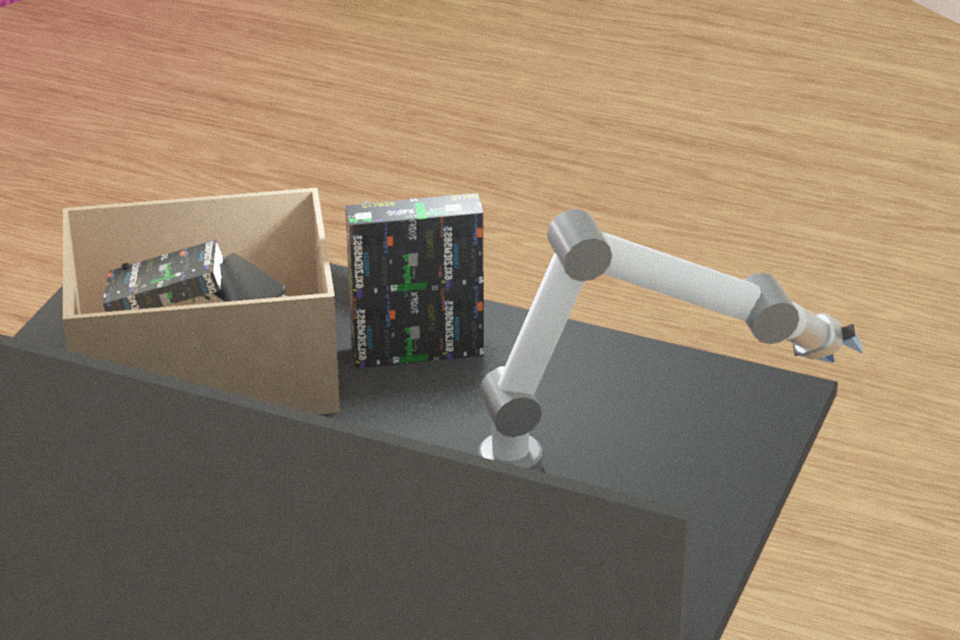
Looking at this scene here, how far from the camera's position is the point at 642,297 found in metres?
5.562

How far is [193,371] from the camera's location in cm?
367.2

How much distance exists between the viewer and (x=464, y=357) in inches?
152.27

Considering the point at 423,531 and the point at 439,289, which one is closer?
the point at 423,531

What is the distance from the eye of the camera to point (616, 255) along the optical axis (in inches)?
135.04

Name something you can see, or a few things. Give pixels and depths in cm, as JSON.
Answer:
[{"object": "book", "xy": [165, 279], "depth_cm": 372.2}, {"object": "box", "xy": [416, 280], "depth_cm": 376.6}]

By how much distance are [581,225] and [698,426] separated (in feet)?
1.523

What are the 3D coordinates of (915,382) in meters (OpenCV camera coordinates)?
(0.948, 0.136, 5.298)

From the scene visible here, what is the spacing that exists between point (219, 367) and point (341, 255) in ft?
6.710

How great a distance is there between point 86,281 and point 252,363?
0.385m

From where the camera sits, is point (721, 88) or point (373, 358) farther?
point (721, 88)

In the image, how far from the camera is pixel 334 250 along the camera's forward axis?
572.3cm

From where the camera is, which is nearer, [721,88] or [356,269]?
[356,269]

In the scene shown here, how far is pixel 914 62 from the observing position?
21.083ft

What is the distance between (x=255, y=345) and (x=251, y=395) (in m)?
0.094

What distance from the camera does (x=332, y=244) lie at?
5744 mm

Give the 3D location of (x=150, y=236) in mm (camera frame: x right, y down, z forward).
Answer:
(-524, -133, 3869)

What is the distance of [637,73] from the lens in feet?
20.953
